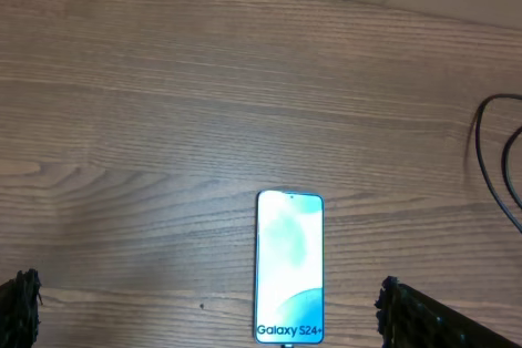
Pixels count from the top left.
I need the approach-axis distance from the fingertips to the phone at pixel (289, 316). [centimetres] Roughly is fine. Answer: 20 centimetres
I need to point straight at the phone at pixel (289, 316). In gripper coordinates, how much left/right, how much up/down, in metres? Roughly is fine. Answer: 0.08 metres right; 0.23 metres down
